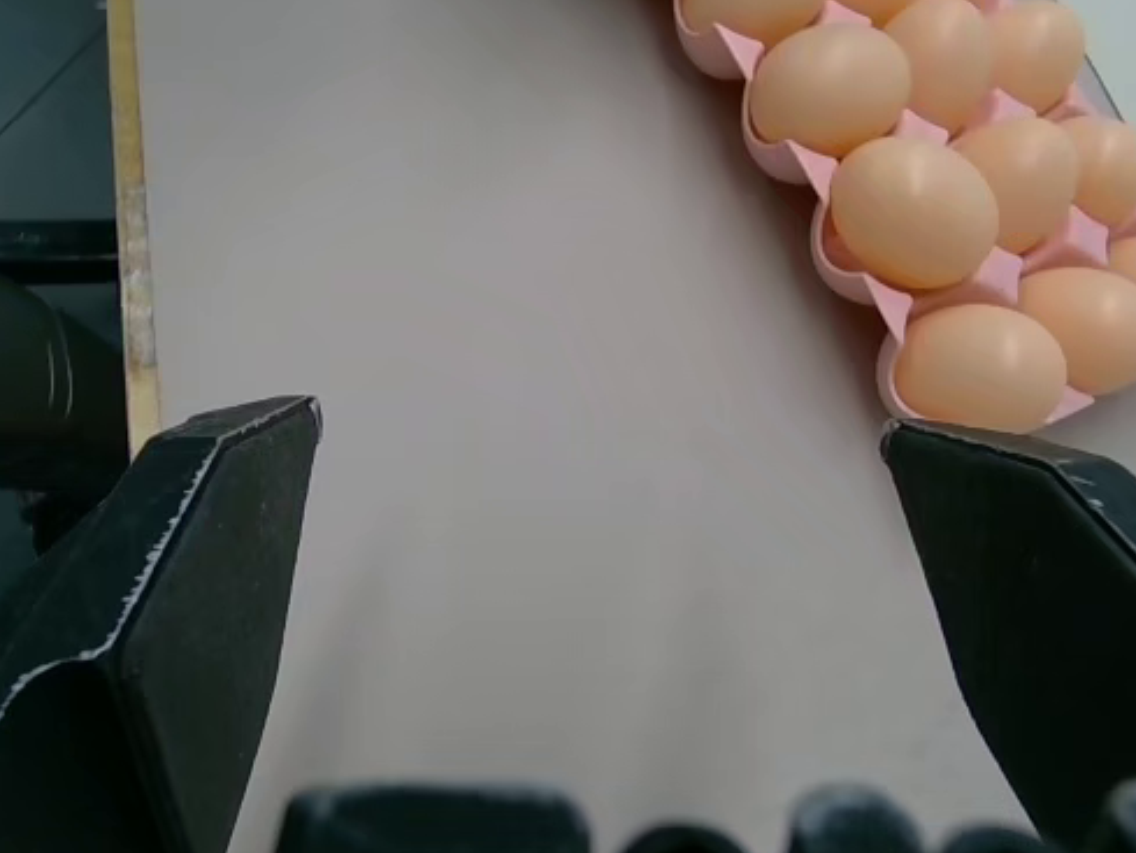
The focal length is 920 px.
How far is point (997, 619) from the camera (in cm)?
8.1
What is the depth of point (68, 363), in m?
0.40
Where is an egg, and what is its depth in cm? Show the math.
Pixel: (911, 205)
Endpoints: (852, 151), (972, 271)
Size in the image = sqrt((972 - 852)^2 + (271 - 151)^2) = 170 px
Physical size: about 4.7 cm
Distance = focal length * physical size / size in the image = 920 * 4.7 / 170 = 25.4 cm
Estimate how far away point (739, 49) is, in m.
0.27
